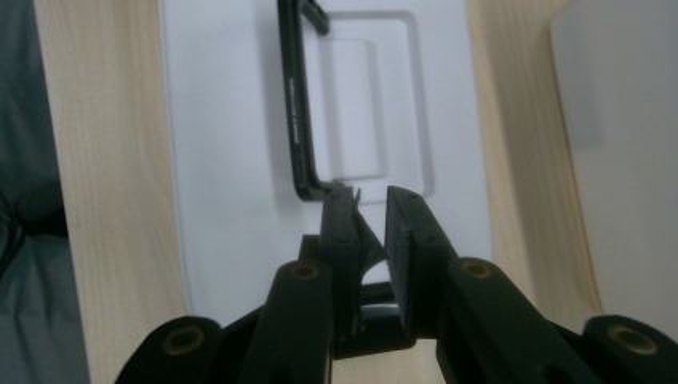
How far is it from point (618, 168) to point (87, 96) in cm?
31.9

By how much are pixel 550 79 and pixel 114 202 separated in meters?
0.295

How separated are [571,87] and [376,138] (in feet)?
0.478

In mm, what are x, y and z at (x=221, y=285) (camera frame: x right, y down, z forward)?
(-61, 49, 180)

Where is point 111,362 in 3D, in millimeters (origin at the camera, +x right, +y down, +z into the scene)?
(-132, 99, 200)

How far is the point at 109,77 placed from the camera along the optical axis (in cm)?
20.1

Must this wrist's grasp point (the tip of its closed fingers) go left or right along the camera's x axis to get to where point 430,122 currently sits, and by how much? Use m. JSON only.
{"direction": "right", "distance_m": 0.044}

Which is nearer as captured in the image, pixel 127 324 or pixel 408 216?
pixel 408 216

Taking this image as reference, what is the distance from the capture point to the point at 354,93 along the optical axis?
0.638ft

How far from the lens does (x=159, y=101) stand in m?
0.205

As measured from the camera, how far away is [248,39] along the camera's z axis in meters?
0.185

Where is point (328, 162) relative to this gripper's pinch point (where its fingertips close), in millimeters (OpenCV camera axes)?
(-14, -23, 78)

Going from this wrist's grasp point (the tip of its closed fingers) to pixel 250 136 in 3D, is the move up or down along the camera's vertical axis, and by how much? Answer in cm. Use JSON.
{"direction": "up", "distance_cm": 3.6}

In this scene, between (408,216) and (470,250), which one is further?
(470,250)

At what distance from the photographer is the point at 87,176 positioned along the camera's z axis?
0.199 m

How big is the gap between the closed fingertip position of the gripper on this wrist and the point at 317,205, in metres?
0.078

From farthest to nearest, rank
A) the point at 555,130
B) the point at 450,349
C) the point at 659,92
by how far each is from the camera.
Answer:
1. the point at 555,130
2. the point at 659,92
3. the point at 450,349

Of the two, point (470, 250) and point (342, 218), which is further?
point (470, 250)

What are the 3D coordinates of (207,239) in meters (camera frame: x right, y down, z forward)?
(-0.068, 0.025, 0.180)

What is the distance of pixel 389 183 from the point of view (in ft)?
0.640

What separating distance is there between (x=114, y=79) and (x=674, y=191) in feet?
1.028

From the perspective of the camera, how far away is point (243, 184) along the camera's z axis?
0.183m

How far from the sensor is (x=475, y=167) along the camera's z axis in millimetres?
200

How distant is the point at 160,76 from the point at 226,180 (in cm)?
8.1

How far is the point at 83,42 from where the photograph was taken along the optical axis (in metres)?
0.199

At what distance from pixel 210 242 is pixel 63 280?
159 millimetres

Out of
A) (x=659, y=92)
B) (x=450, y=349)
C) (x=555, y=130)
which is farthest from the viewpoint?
(x=555, y=130)
